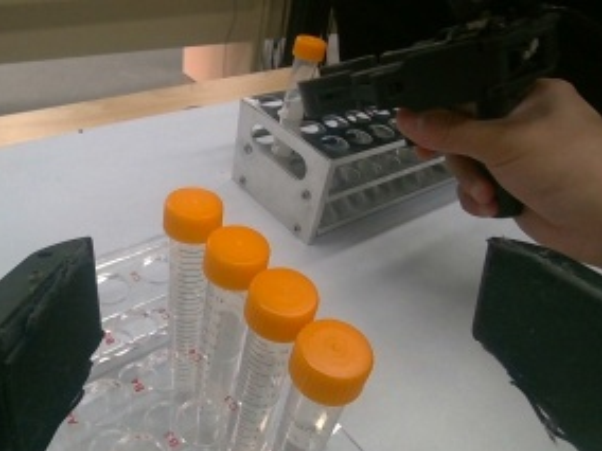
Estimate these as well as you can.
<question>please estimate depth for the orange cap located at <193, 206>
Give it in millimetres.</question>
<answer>159 millimetres</answer>
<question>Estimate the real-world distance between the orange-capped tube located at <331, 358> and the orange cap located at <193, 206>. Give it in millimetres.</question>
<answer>72 millimetres</answer>
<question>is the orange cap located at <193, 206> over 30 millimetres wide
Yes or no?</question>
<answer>No</answer>
